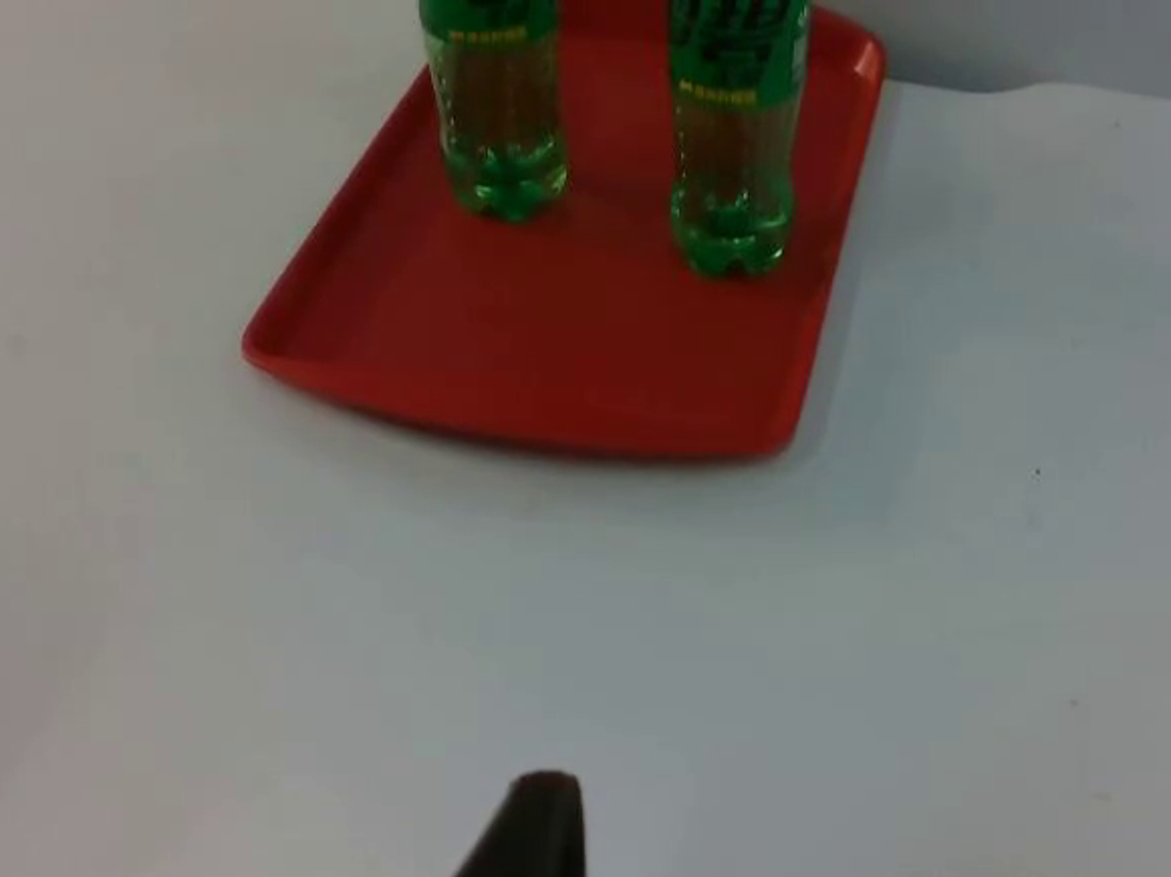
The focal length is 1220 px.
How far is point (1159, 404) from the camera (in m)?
0.541
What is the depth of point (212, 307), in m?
0.600
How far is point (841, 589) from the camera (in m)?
0.479
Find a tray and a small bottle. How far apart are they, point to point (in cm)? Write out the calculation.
Tray: pixel (565, 331), depth ≈ 57.8 cm
Small bottle: pixel (492, 49), depth ≈ 56.4 cm
Offset in the image plane ≈ 13.0 cm
Depth offset = 57.8 - 56.4 = 1.4 cm
Distance = √(offset in the image plane² + depth offset²) = √(13.0² + 1.4²) = 13.1 cm
